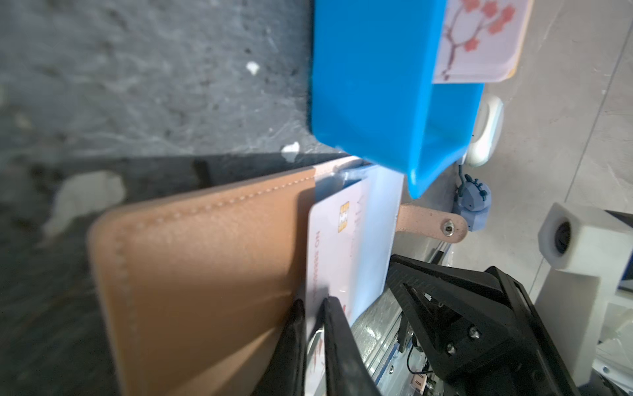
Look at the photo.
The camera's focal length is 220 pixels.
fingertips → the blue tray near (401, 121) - 8.1 cm.
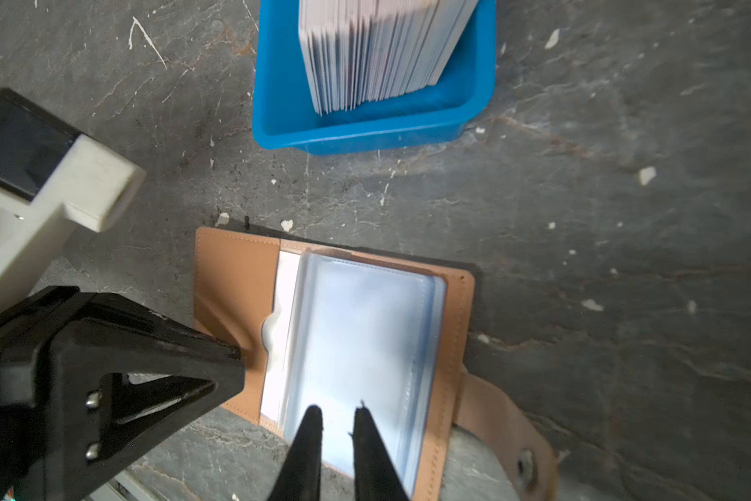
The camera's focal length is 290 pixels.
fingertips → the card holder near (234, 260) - 11.3 cm.
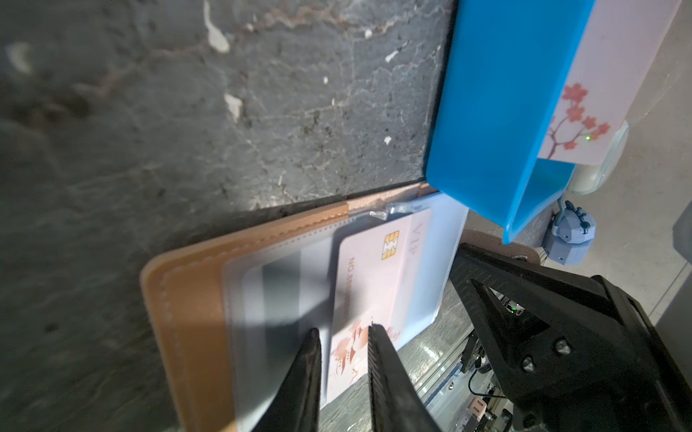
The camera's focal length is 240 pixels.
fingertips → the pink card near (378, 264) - 3.2 cm.
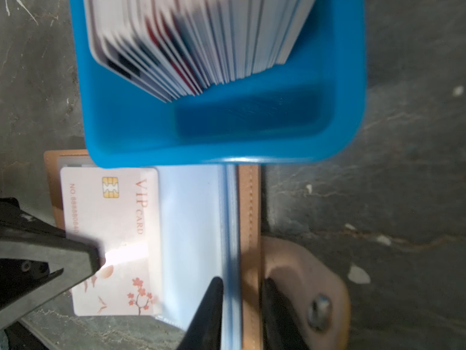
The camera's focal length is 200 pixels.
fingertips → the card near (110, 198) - 9.4 cm.
